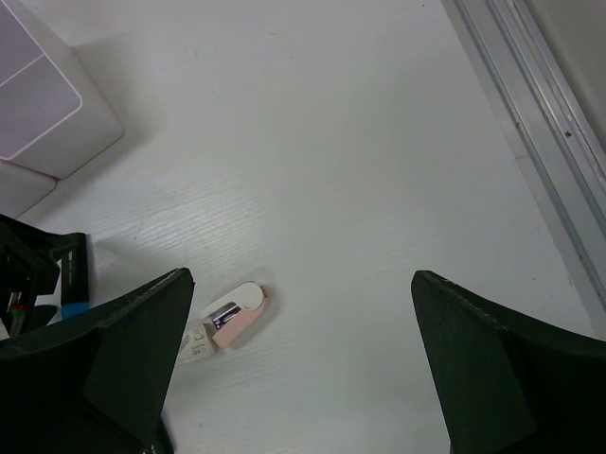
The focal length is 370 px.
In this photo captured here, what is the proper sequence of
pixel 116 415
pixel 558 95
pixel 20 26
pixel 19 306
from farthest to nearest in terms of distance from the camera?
1. pixel 558 95
2. pixel 20 26
3. pixel 19 306
4. pixel 116 415

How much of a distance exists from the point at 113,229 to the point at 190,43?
223mm

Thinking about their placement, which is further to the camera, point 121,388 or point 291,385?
point 291,385

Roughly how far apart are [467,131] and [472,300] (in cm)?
30.9

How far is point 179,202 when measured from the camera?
1.268 ft

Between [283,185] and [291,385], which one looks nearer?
[291,385]

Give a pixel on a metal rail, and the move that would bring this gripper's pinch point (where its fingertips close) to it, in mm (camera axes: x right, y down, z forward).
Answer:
(530, 123), offset (238, -126, 231)

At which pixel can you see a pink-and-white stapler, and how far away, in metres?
(232, 317), 0.342 metres

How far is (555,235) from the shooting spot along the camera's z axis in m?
0.354

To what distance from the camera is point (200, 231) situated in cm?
37.9

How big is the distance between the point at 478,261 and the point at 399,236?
7.6 cm

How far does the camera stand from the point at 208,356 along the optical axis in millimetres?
359

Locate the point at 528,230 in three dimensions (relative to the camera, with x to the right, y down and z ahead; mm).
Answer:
(215, 5, 346)

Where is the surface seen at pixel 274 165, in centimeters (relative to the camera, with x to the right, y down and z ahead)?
(-2.6, -6.2, 38.2)

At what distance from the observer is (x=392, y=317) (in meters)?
0.347

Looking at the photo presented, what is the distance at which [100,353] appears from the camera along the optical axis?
0.085 m

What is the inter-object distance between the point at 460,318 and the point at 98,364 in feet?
0.302

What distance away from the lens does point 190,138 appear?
1.301 ft

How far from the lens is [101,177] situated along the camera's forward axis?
1.315 ft
